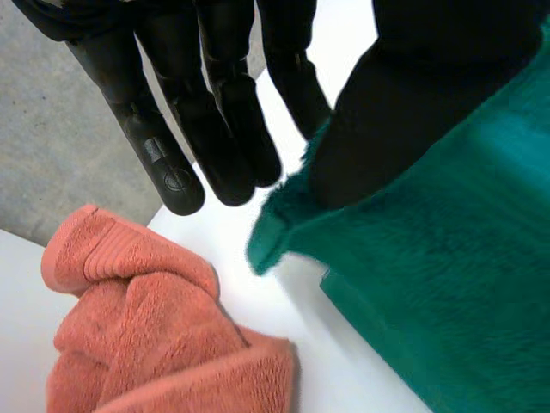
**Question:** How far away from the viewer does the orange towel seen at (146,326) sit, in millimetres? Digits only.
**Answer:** 222

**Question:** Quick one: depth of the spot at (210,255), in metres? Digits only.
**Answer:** 0.340

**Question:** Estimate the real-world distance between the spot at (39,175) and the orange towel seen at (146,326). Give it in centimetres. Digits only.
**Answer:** 39.8

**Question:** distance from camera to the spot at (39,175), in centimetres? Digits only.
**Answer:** 49.2

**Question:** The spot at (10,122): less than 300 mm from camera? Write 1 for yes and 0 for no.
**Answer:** 0

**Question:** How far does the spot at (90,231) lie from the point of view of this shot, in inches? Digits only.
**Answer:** 11.7

